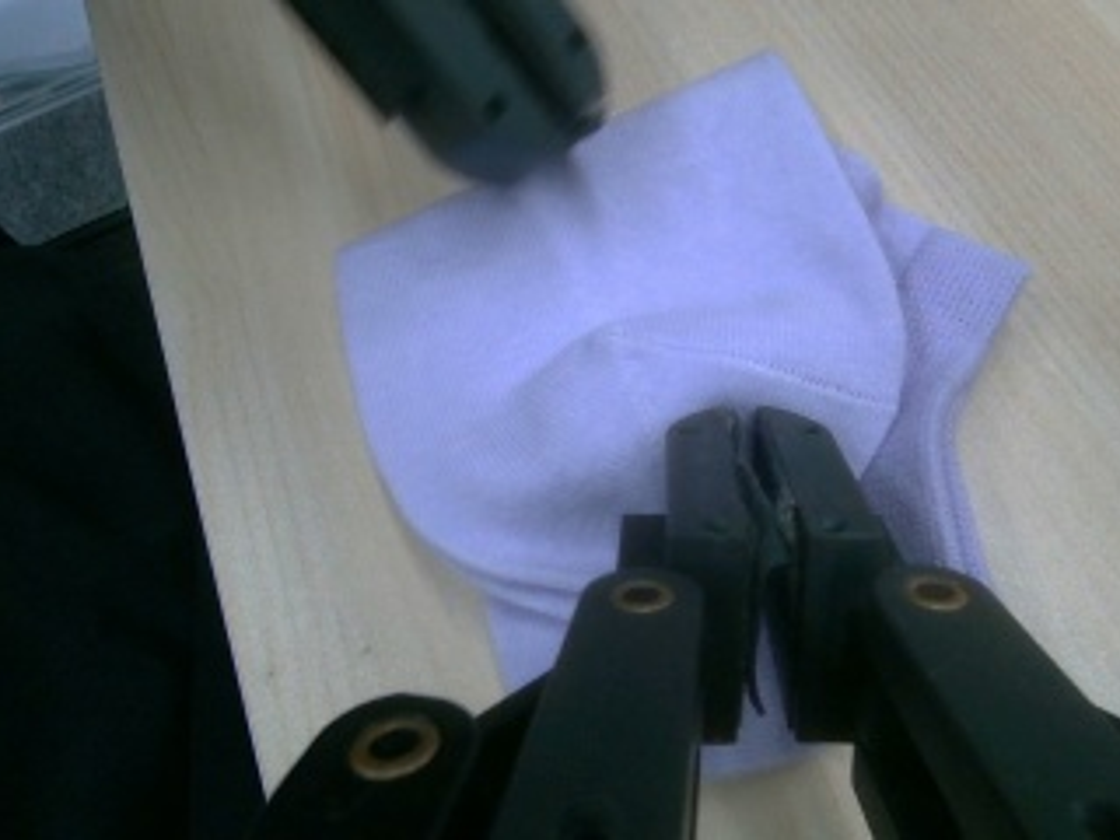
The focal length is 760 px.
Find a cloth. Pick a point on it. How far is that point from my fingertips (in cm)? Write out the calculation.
Where the fingertips would meet: at (730, 464), depth ≈ 11.2 cm
Cloth: at (694, 271), depth ≈ 10.9 cm
Ahead = object depth - fingertip depth = 10.9 - 11.2 = -0.3 cm
Right of the fingertips ≈ -0.5 cm
Down from the fingertips ≈ -2.8 cm
Total distance = √(ahead² + right² + down²) = √((-0.3)² + (-0.5)² + (-2.8)²) = 2.9 cm
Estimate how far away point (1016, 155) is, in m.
0.140
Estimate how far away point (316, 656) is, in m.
0.122
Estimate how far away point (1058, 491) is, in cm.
12.0
